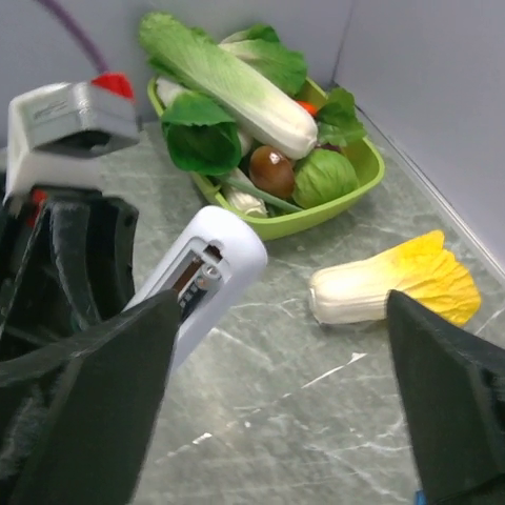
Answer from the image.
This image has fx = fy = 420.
How far across, left or right, is the battery @ (206,278) from the jaws, in meters? Positive means right.
-0.039

How much approach distance remains between the fingertips and the battery @ (206,278), in meters?
0.041

